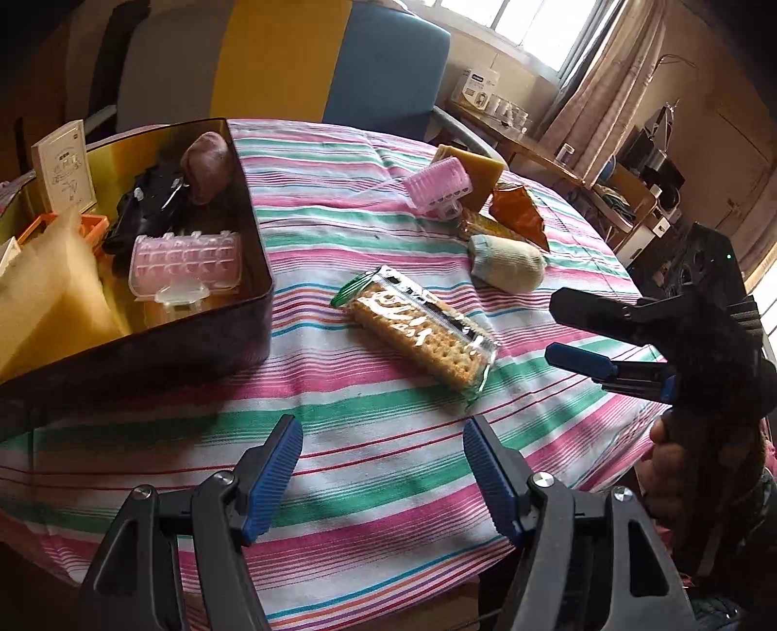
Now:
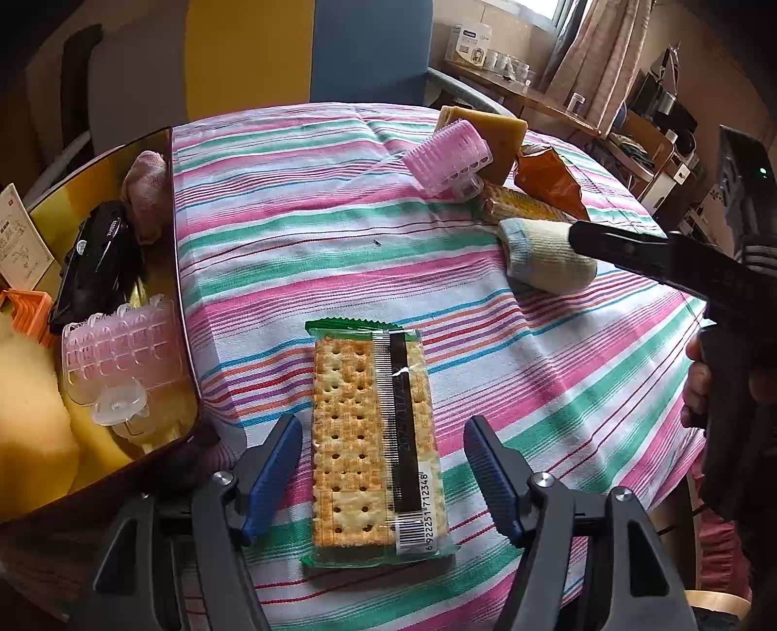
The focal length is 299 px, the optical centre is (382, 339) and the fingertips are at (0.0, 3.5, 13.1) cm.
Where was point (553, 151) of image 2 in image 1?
[523, 188]
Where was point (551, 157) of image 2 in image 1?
[521, 193]
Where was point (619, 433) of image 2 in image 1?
[559, 398]
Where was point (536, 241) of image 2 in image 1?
[495, 250]
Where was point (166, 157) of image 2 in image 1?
[227, 141]
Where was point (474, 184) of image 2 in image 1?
[455, 208]
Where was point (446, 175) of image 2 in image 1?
[434, 198]
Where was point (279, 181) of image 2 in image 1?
[304, 182]
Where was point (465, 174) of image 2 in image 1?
[449, 200]
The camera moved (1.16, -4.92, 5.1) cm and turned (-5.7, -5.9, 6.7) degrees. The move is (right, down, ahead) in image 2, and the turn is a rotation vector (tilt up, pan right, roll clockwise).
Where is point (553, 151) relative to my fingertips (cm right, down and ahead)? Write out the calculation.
Match in image 1: (523, 188)
Lens distortion: too large to triangulate
Depth ~ 20.0 cm
Right of the camera ~ 15.6 cm
Down from the camera ~ -17.2 cm
Offset = (right, down, depth) - fingertips = (15.6, -17.2, 20.0) - (0.0, 3.5, 13.1) = (15.6, -20.7, 6.9) cm
Is that point where the fingertips would close? no
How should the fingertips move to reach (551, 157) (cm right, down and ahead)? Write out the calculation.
Match in image 1: (521, 193)
Lens distortion: too large to triangulate
Depth ~ 20.0 cm
Right of the camera ~ 15.2 cm
Down from the camera ~ -16.3 cm
Offset = (right, down, depth) - fingertips = (15.2, -16.3, 20.0) - (0.0, 3.5, 13.1) = (15.2, -19.8, 6.9) cm
Is that point where the fingertips would close? no
